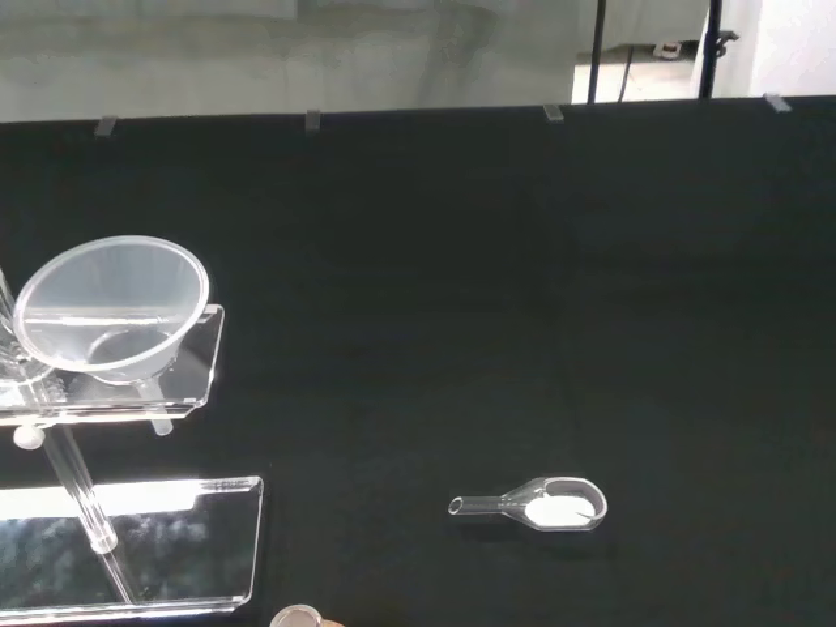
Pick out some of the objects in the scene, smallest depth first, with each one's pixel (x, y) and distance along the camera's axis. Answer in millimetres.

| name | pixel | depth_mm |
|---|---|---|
| clear plastic funnel | [116, 310] | 418 |
| clear acrylic stand | [77, 550] | 526 |
| clear glass scoop | [557, 503] | 545 |

